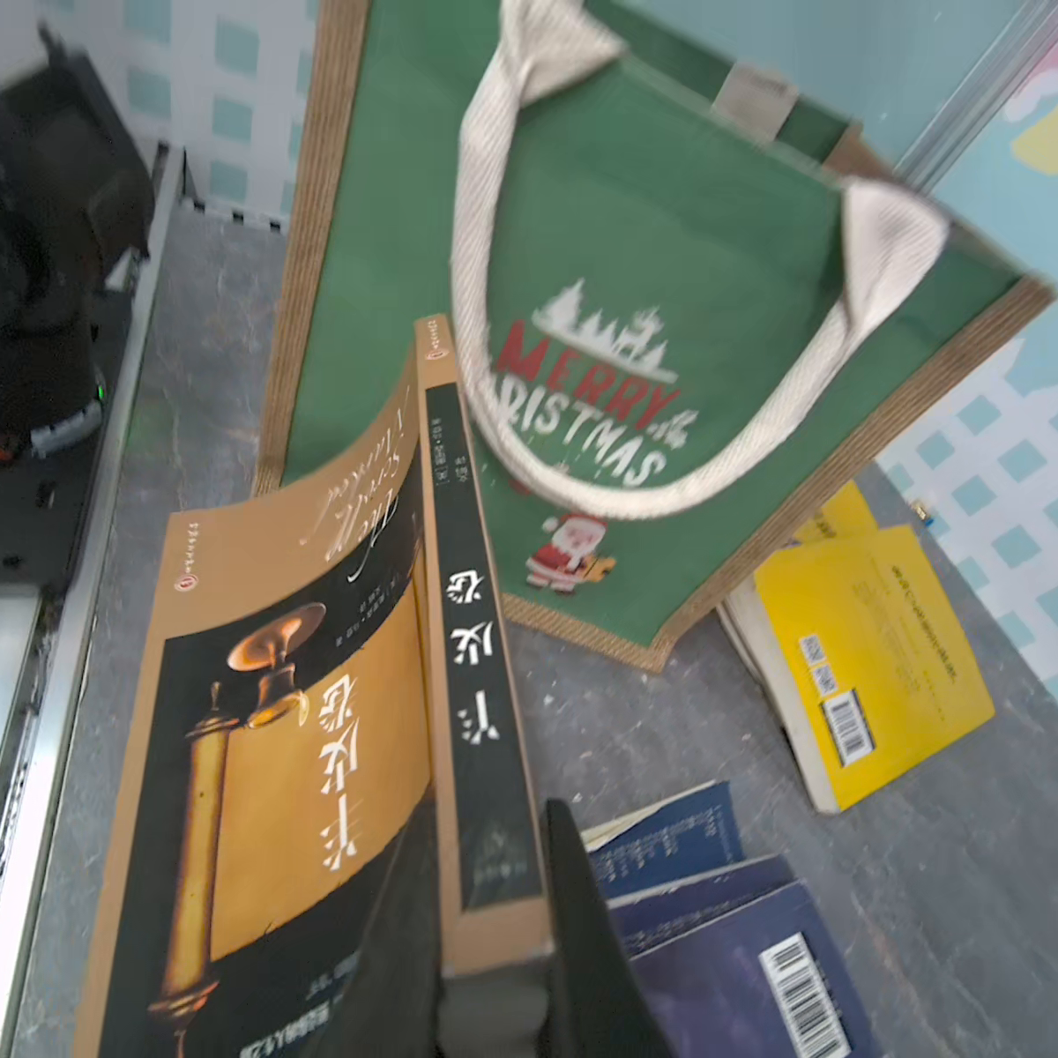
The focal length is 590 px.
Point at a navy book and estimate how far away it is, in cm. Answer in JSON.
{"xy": [749, 989], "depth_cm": 22.9}
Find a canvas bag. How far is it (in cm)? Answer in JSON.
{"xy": [719, 314], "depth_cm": 21.2}
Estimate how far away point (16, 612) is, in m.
0.243
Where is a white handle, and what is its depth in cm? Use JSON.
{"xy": [555, 46], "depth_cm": 16.3}
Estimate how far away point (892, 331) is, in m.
0.208
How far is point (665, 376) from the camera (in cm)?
23.3
